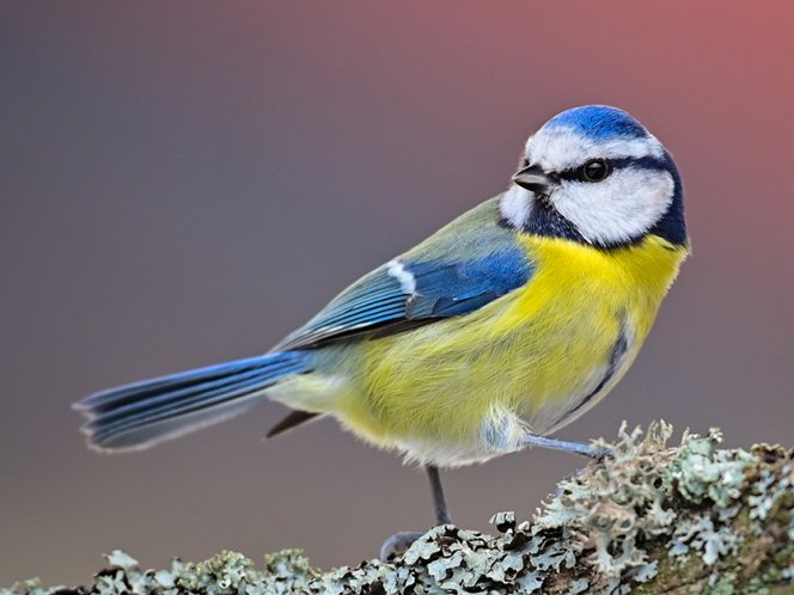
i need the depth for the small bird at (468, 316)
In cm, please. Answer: Around 23.6 cm
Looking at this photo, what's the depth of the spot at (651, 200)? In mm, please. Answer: Around 243 mm
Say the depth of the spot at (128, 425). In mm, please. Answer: Around 246 mm
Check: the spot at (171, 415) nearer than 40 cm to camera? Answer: Yes
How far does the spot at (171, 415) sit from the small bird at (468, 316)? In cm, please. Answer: Around 5.6 cm
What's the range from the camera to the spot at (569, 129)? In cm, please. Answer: Around 23.7 cm
